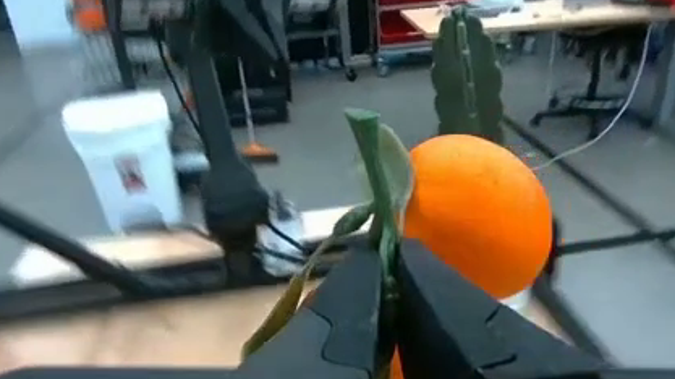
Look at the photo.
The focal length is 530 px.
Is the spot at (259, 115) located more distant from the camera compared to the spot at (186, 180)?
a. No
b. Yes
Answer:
b. Yes
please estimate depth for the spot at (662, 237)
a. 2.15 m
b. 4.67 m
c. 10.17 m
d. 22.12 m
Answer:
a. 2.15 m
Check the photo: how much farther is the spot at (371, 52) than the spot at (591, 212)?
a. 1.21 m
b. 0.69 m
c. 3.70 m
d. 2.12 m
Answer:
d. 2.12 m
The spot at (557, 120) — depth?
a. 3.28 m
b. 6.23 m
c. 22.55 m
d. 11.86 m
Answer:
a. 3.28 m
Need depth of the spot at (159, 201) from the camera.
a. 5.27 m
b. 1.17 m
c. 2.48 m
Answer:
c. 2.48 m
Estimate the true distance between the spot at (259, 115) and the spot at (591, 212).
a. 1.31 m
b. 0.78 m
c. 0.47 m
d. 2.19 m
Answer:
d. 2.19 m
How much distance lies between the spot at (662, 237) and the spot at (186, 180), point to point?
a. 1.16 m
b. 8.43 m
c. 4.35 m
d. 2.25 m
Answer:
d. 2.25 m
